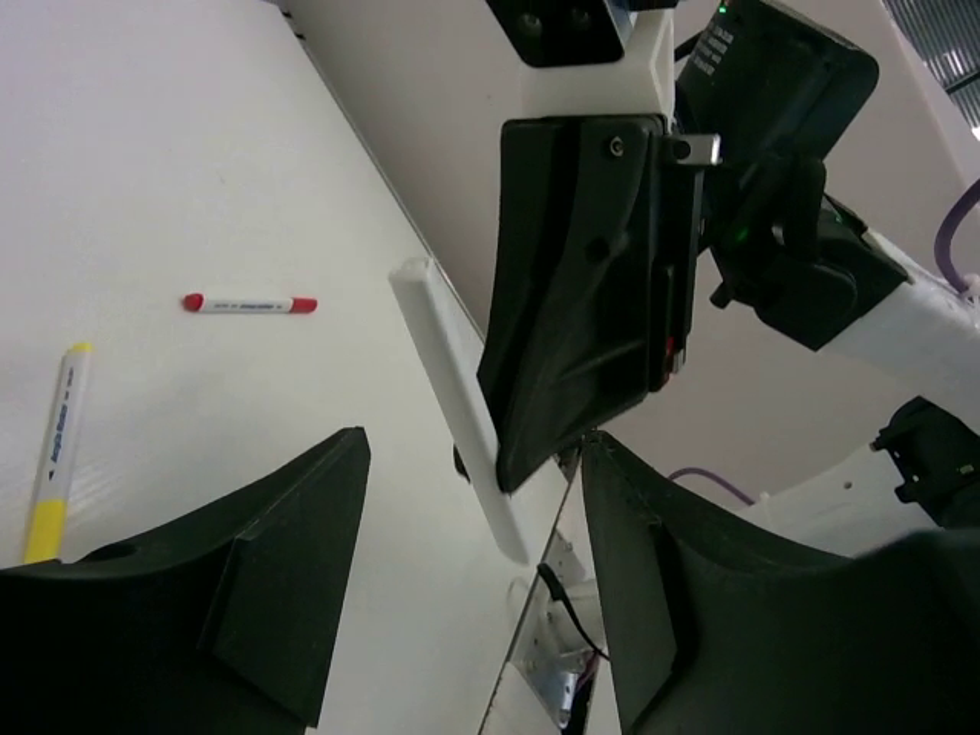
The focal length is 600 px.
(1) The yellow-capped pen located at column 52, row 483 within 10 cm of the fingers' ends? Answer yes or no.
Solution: No.
